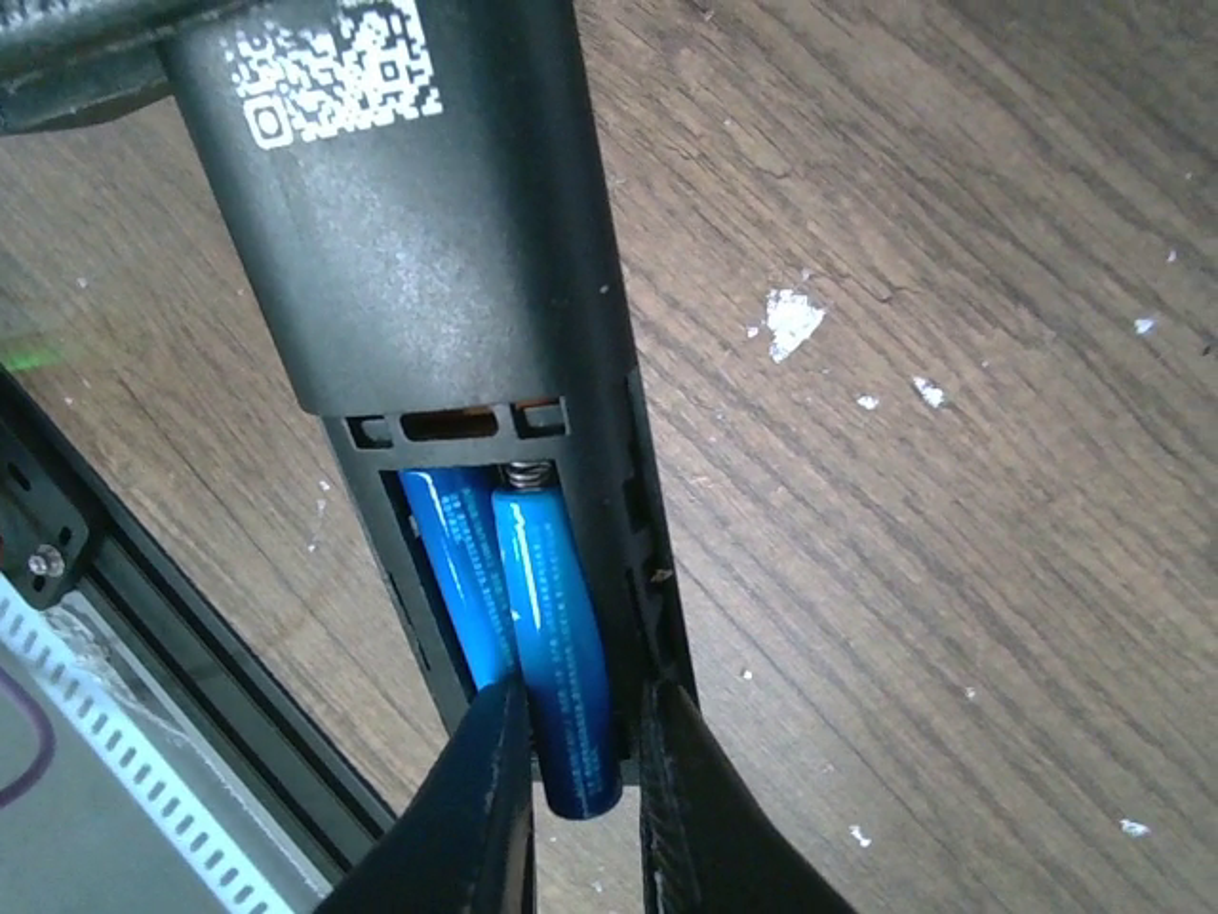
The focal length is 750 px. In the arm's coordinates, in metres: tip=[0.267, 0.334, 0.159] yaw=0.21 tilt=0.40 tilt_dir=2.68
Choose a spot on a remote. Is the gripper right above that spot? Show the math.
Remote: at (429, 212)
Spot straight below the gripper: (617, 725)
Gap right in the image: about -0.009 m
Gap up in the image: about 0.061 m
Image right, in the arm's axes = (cos(yaw), sin(yaw)) = (cos(0.21), sin(0.21)) = (0.978, 0.208)
Image up, in the arm's axes = (-sin(yaw), cos(yaw)) = (-0.208, 0.978)
Move = gap right * image right + gap up * image up = -0.009 * (0.978, 0.208) + 0.061 * (-0.208, 0.978) = (-0.021, 0.058) m
Target = tip + move = (0.267, 0.334) + (-0.021, 0.058) = (0.246, 0.392) m
Length of the move = sqrt((-0.021)^2 + 0.058^2) = 0.062 m
Lined up (within 0.02 m)? 0.062 >= 0.02, so no
